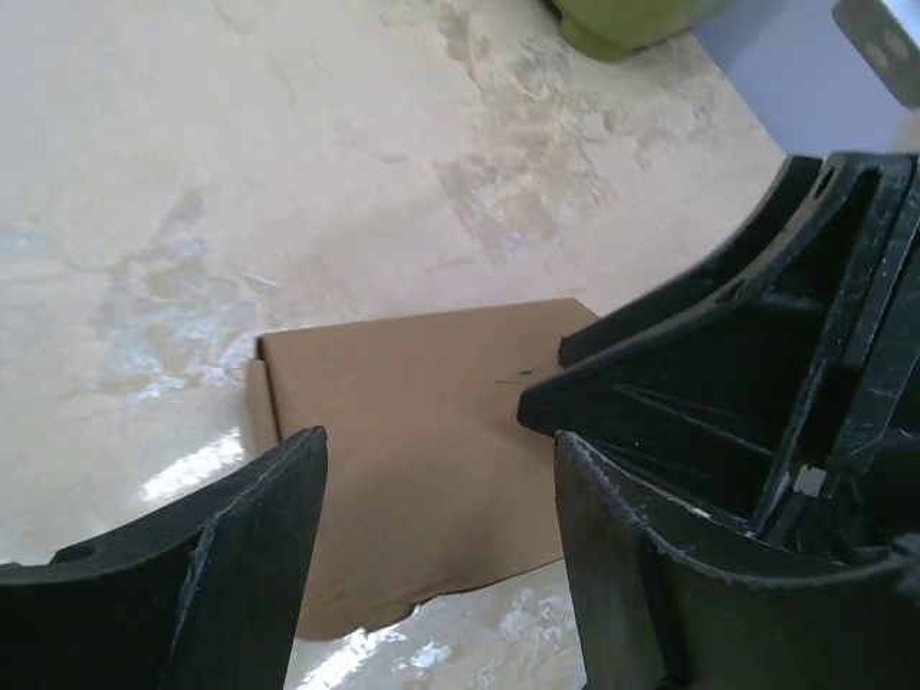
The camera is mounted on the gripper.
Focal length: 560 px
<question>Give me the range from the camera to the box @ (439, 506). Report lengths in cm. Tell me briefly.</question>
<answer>18.8 centimeters.</answer>
